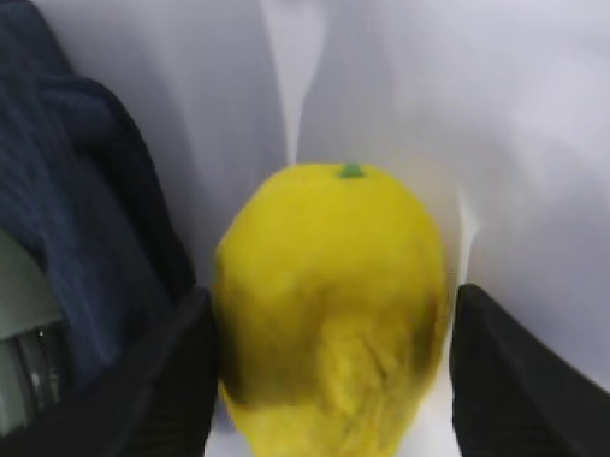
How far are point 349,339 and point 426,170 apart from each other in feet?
0.161

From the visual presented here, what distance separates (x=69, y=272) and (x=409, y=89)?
85 mm

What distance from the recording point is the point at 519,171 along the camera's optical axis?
12.0cm

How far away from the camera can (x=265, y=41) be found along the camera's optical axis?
6.63 inches

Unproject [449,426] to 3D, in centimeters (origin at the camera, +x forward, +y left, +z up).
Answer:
(14.8, -3.6, -4.9)

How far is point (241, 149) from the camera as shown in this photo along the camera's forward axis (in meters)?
0.187

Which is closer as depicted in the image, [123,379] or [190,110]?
[123,379]

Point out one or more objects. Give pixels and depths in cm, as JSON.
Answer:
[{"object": "lemon", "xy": [330, 320], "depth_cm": 10.8}]

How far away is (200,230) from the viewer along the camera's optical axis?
213 millimetres

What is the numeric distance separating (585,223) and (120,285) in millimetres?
95

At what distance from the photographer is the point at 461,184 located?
0.429 ft

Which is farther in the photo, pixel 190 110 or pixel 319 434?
pixel 190 110

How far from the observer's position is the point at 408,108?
5.38 inches

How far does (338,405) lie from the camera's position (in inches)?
4.26

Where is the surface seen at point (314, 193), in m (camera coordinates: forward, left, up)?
(0.115, -0.002, 0.007)

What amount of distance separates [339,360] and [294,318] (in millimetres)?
11

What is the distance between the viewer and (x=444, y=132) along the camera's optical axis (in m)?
0.131

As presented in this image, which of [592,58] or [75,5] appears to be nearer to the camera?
[592,58]
